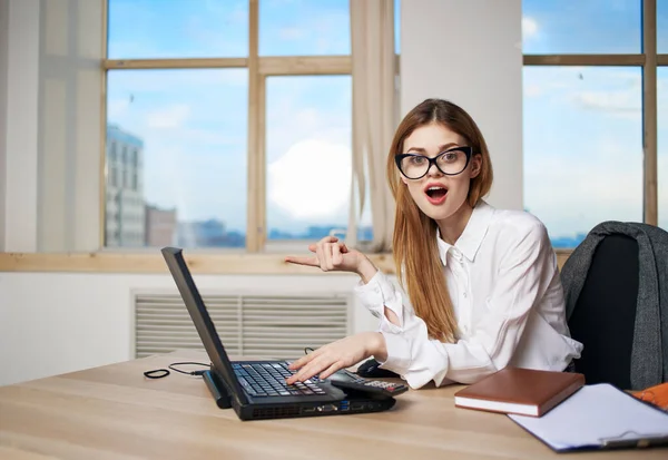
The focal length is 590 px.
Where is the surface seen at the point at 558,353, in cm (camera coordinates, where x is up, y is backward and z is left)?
(-30, -144, -55)

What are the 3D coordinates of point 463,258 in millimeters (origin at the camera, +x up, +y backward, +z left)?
(-76, -1546, -341)

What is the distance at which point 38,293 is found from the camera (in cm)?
297

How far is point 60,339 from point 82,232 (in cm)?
61

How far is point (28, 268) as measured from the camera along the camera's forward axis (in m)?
2.96

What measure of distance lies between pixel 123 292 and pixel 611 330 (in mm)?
2254

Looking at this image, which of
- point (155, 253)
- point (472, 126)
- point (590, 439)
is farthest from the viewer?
point (155, 253)

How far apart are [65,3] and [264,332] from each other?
2.11 m

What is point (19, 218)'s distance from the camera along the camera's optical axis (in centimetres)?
308

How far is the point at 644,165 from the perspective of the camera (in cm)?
311

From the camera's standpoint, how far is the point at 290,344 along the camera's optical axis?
111 inches

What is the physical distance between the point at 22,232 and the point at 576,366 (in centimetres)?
273

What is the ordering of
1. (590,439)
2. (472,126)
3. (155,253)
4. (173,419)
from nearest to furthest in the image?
(590,439), (173,419), (472,126), (155,253)

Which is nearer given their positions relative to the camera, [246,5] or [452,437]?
[452,437]

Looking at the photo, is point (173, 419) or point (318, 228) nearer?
point (173, 419)

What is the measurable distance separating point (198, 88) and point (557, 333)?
2.49 m

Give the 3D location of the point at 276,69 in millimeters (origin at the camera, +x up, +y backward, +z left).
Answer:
(865, -3172, 310)

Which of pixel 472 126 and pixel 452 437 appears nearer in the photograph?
pixel 452 437

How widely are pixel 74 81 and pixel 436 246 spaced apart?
8.25 feet

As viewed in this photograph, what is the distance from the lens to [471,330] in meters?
1.46

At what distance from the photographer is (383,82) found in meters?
2.85

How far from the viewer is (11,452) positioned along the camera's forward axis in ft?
2.53

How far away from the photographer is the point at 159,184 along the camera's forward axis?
10.8ft
